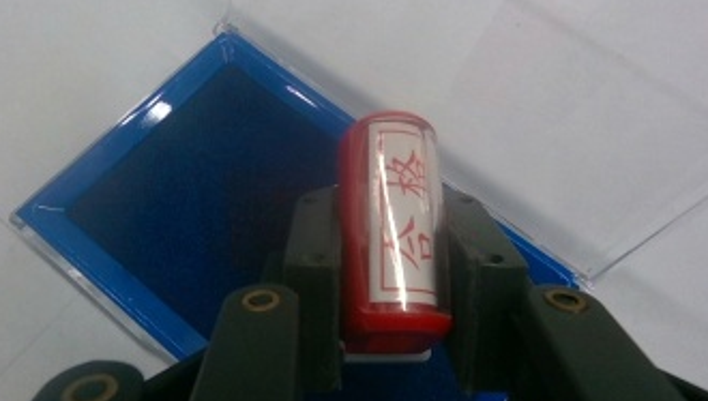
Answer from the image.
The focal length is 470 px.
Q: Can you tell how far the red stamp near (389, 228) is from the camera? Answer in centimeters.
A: 8.6 cm
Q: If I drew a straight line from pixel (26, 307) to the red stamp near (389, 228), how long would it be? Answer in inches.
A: 4.3 in
